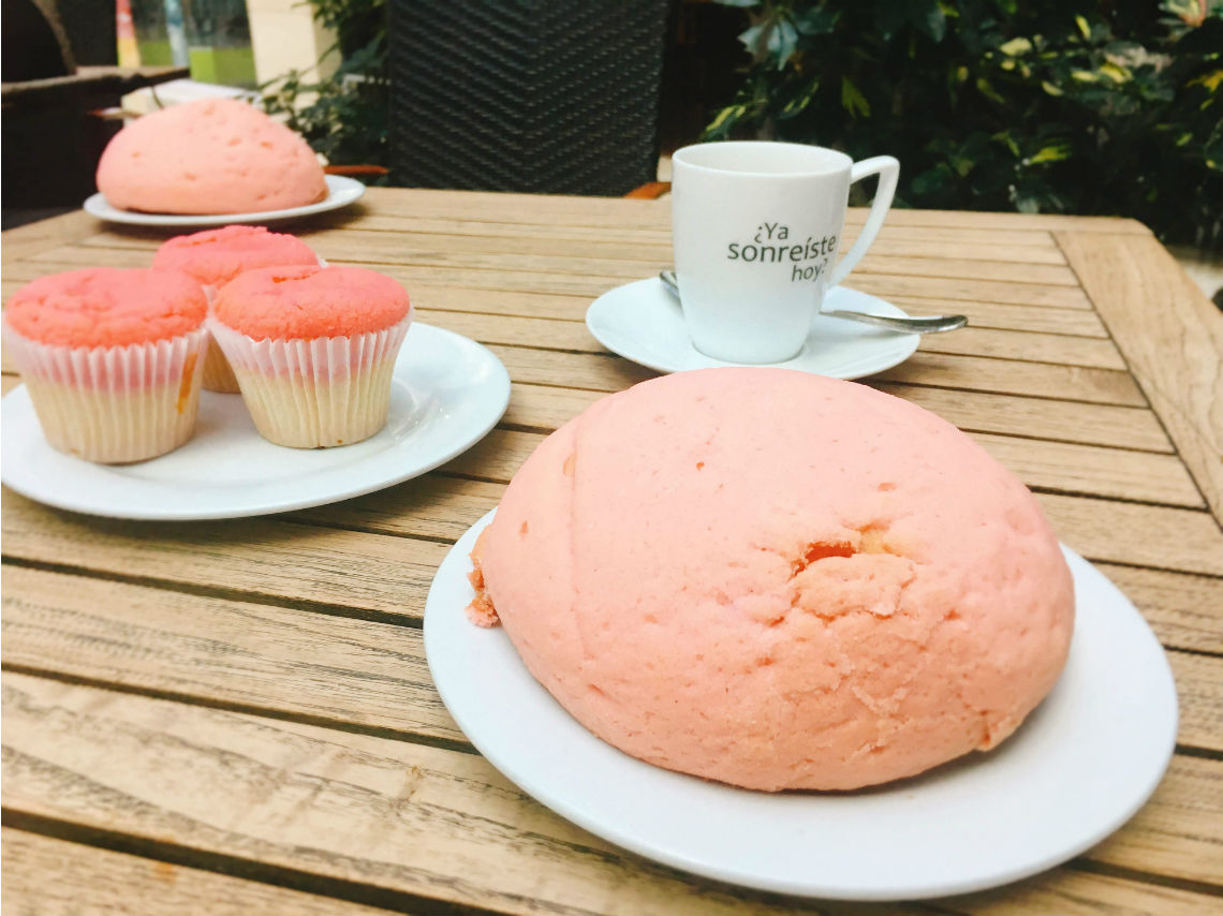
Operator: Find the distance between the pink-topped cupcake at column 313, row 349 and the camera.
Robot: approximately 42.4 centimeters
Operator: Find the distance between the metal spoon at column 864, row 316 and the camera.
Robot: approximately 51.7 centimeters
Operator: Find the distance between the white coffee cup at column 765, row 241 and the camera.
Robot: approximately 47.5 centimeters
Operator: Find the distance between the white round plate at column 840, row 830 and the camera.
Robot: approximately 26.9 centimeters
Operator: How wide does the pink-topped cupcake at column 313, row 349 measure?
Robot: approximately 7.1 centimeters
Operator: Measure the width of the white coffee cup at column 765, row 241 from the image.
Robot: approximately 8.0 centimeters
